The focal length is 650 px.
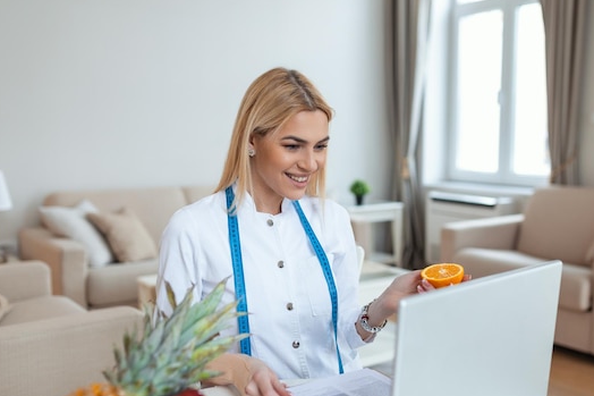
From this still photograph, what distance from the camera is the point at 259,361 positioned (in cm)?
120

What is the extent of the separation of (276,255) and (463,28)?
460 cm

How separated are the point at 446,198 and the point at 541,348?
433 cm

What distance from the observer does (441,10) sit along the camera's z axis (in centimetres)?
558

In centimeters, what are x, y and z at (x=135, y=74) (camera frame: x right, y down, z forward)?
(-114, -87, 463)

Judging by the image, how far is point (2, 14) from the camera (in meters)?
4.16

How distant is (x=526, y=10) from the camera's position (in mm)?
4925

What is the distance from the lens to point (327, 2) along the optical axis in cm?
544

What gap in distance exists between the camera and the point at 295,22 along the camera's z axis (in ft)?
17.3

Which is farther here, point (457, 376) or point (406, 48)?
point (406, 48)

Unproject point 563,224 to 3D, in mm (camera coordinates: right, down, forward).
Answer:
(1668, 163, 4027)

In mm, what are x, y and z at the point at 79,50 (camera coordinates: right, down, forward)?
(-1465, -995, 4433)

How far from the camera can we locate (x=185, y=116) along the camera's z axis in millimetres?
4857

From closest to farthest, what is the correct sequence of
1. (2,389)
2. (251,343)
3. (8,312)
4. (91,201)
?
(251,343), (2,389), (8,312), (91,201)

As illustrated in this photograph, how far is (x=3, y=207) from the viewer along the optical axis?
3829mm

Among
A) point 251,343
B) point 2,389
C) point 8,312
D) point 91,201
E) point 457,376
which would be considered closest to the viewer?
point 457,376

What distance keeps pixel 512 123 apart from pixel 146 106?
281 cm

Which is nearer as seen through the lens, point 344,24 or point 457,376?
point 457,376

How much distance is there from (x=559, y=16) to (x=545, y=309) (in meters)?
3.89

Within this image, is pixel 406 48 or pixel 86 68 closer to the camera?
pixel 86 68

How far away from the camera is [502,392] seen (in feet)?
3.04

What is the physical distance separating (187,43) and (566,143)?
278cm

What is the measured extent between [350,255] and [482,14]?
4320 mm
